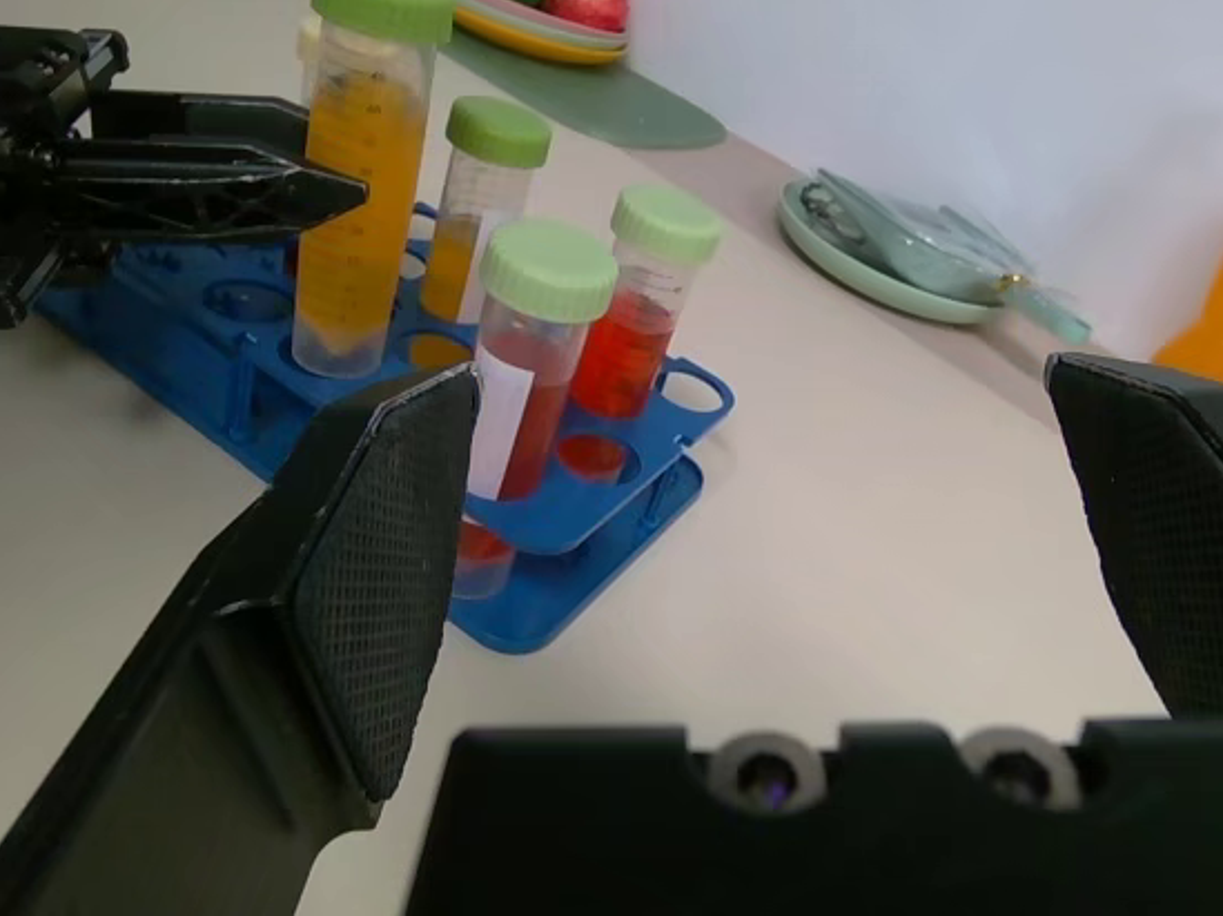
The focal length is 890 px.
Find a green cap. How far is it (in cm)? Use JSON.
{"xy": [551, 270], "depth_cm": 21.5}
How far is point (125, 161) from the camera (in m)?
0.222
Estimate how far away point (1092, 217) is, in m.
0.660
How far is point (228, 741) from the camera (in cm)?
6.1
